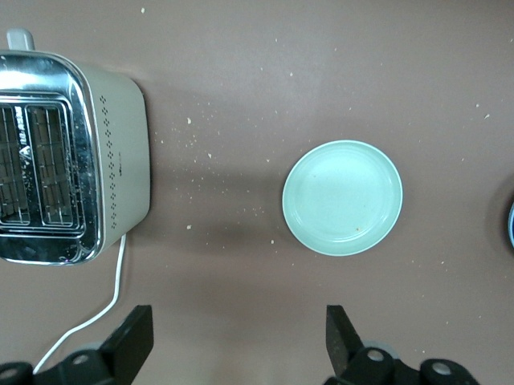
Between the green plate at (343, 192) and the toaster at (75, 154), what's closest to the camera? The toaster
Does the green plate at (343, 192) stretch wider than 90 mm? Yes
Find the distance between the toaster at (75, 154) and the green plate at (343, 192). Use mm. 398 mm
